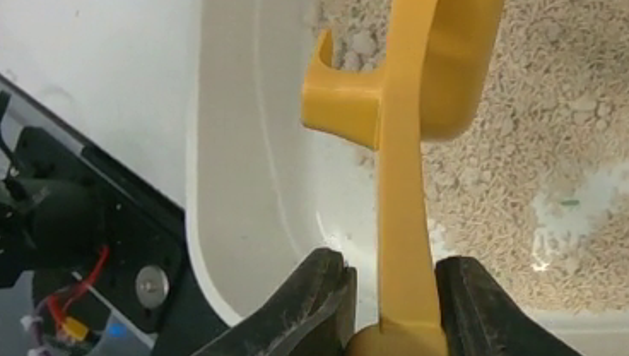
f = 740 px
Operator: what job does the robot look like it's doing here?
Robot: It looks like it's scooping or sifting the tan granular material in a white tub.
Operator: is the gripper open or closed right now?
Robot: It's closed on the handle of the yellow tool, with the handle's width keeping the fingers apart.
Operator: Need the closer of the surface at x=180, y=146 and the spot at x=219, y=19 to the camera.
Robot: spot at x=219, y=19
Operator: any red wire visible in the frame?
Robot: Yes, at the lower left.
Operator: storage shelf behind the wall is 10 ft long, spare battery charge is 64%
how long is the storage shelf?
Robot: The storage shelf is 10 ft long.
